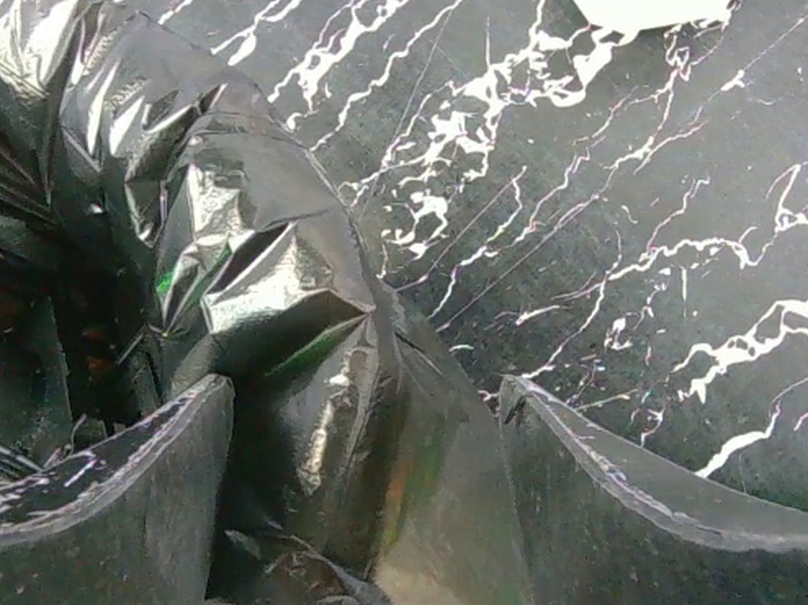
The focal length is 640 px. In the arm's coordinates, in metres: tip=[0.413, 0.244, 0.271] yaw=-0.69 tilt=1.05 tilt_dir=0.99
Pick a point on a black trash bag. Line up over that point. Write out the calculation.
Black trash bag: at (290, 322)
Where the gripper would land: (368, 394)
Gap right in the image ≈ -0.014 m
Gap up in the image ≈ 0.015 m
Image right, in the arm's axes = (cos(yaw), sin(yaw)) = (cos(-0.69), sin(-0.69)) = (0.771, -0.637)
Image up, in the arm's axes = (-sin(yaw), cos(yaw)) = (0.637, 0.771)
Move = gap right * image right + gap up * image up = -0.014 * (0.771, -0.637) + 0.015 * (0.637, 0.771) = (-0.001, 0.020) m
New position = tip + move = (0.413, 0.244) + (-0.001, 0.020) = (0.412, 0.264) m
Distance to move = sqrt((-0.001)^2 + 0.020^2) = 0.02002 m
Lined up before moving (within 0.02 m)? 0.02002 >= 0.02, so no
